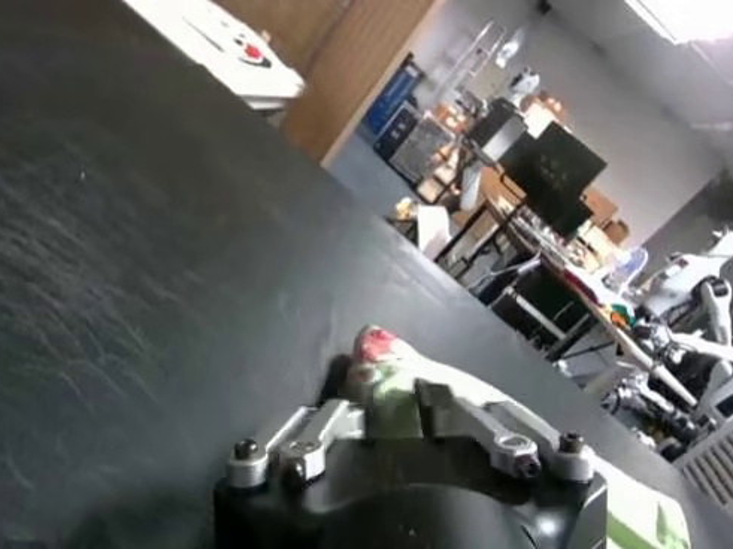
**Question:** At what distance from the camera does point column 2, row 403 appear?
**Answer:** About 0.14 m

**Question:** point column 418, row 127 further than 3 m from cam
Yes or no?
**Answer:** Yes

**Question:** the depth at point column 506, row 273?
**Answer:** About 2.26 m

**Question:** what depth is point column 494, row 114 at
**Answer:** About 3.02 m

